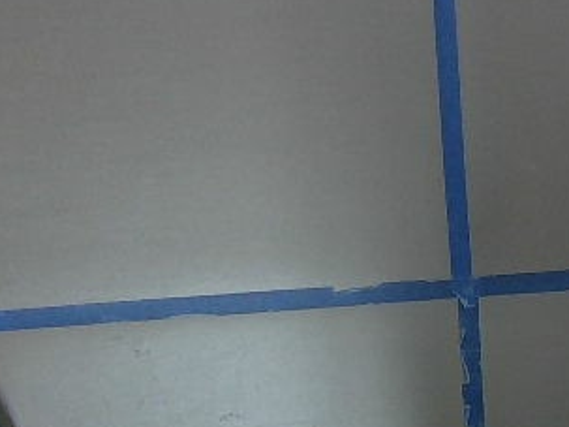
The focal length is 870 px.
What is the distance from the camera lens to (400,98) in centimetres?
41.2

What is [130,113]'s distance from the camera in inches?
16.83

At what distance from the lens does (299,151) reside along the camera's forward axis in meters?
0.42

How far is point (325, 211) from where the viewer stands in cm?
41.7

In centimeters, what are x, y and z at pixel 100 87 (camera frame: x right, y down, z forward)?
(-8.5, -5.8, 42.9)

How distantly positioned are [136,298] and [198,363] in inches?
1.70

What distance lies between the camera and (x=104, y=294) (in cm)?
43.1

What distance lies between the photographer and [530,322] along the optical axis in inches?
16.01

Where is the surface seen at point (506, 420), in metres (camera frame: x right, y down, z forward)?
(0.107, 0.100, 0.409)

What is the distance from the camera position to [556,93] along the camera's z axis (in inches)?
15.89

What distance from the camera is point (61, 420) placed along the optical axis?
0.43 metres

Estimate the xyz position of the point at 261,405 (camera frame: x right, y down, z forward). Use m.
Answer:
(-0.011, 0.093, 0.423)

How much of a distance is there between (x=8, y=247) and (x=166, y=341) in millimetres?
87

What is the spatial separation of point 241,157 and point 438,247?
103mm

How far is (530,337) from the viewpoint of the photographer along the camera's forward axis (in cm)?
40.7

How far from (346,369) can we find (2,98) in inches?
8.09

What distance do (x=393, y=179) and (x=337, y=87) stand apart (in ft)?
0.16

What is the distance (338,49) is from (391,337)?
0.14m
